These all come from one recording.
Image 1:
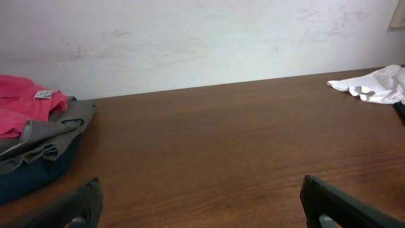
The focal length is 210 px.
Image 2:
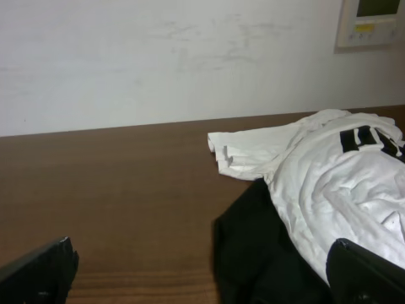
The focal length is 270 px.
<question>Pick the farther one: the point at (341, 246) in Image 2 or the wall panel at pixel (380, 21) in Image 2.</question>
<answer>the wall panel at pixel (380, 21) in Image 2</answer>
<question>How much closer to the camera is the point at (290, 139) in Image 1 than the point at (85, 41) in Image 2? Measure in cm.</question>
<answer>13.0 cm</answer>
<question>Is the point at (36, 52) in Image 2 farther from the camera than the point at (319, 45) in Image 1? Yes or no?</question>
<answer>no</answer>
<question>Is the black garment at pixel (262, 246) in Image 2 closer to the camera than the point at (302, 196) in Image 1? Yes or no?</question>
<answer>no</answer>
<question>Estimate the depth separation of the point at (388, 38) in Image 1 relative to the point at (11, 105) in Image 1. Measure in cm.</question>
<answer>roughly 40.0 cm</answer>
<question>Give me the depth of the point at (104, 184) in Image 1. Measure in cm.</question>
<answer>roughly 31.4 cm</answer>
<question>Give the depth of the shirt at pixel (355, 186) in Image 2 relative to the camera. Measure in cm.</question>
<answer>roughly 34.2 cm</answer>
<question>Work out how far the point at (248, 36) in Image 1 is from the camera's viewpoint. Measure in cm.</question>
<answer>roughly 60.2 cm</answer>
